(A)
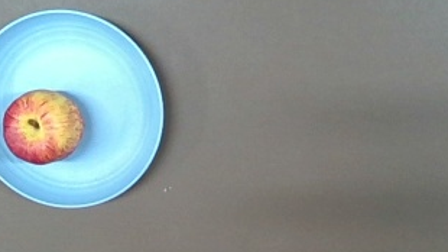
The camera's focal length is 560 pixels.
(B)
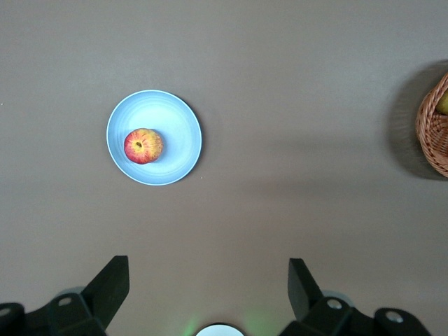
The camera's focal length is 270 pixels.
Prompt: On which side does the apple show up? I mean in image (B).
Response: left

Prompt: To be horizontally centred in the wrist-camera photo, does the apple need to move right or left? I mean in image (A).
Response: right

